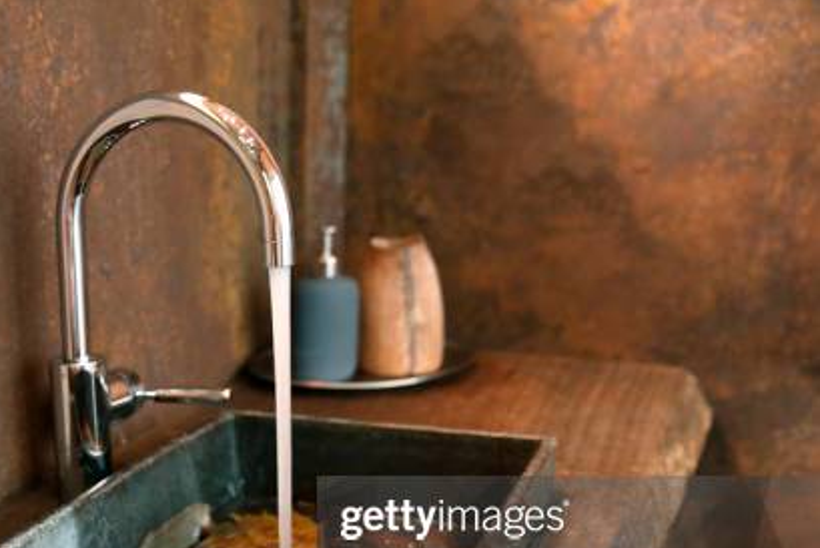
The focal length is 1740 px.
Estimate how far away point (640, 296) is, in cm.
188.8
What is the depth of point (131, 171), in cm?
154.7
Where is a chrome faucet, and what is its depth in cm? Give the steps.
Pixel: (85, 370)
Edges: (65, 494), (205, 101)
Size in pixels = √((205 - 65)² + (494 - 101)²) = 417 px
Actual size ≈ 32.7 cm
Depth = focal length × actual size / size in pixels = 1740 × 32.7 / 417 = 136.4 cm
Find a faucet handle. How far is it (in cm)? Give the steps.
Pixel: (143, 394)
Edges: (109, 392), (231, 396)
Size in pixels = √((231 - 109)² + (396 - 392)²) = 122 px
Actual size ≈ 10.1 cm
Depth = focal length × actual size / size in pixels = 1740 × 10.1 / 122 = 144.0 cm
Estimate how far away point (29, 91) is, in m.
1.38
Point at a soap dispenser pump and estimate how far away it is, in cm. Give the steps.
Pixel: (325, 320)
Edges: (323, 380), (329, 227)
Size in pixels = √((329 - 323)² + (380 - 227)²) = 153 px
Actual size ≈ 15.1 cm
Depth = focal length × actual size / size in pixels = 1740 × 15.1 / 153 = 171.7 cm
